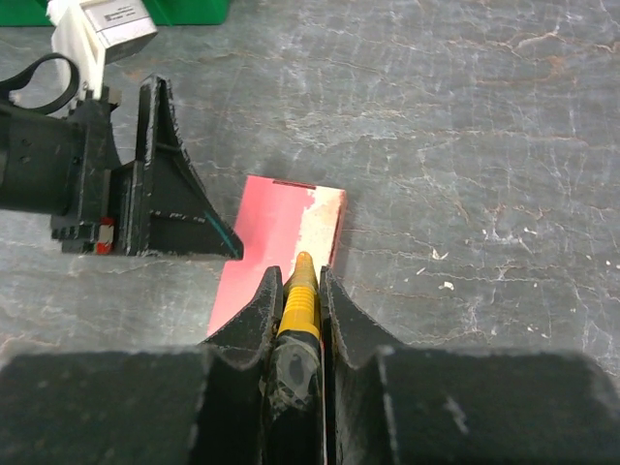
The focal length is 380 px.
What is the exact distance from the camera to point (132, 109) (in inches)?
14.28

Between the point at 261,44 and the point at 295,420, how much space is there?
1.191ft

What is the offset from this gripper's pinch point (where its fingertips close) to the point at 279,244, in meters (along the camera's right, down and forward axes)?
(-0.019, -0.010, 0.137)

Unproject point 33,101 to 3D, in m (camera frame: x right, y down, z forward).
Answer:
(-0.279, -0.134, 0.380)

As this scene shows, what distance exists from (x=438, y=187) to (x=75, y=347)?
331mm

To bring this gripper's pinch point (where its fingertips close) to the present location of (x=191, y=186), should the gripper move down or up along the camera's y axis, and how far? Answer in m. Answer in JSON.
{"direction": "up", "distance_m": 0.047}

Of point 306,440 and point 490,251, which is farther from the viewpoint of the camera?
point 490,251

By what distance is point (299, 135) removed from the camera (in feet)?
1.095

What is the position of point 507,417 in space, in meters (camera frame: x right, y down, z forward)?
(0.016, 0.015, 0.031)

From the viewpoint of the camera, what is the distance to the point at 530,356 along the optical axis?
34 millimetres

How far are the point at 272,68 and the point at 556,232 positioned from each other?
0.918 ft

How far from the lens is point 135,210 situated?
0.638 ft

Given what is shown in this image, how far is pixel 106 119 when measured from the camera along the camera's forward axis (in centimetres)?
21.0

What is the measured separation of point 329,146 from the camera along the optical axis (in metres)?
0.328

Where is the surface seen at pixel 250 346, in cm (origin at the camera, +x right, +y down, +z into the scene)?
(-1.2, 2.4, 7.9)

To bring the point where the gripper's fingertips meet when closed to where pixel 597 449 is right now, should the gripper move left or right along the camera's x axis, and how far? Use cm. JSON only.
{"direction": "right", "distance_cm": 2.5}

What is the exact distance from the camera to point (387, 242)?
30.3 centimetres

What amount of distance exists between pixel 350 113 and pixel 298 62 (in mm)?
73

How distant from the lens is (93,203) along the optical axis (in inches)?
8.00

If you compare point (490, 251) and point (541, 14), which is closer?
point (490, 251)

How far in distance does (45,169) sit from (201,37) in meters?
0.239

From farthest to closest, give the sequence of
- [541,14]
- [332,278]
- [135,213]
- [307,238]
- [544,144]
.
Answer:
[541,14]
[544,144]
[307,238]
[135,213]
[332,278]

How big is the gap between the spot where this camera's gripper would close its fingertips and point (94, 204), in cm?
13.0

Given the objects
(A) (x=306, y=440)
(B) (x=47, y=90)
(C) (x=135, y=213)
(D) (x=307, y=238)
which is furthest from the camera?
(B) (x=47, y=90)

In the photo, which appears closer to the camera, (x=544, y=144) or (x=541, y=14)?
(x=544, y=144)

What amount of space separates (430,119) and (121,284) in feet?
0.983

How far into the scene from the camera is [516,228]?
293 millimetres
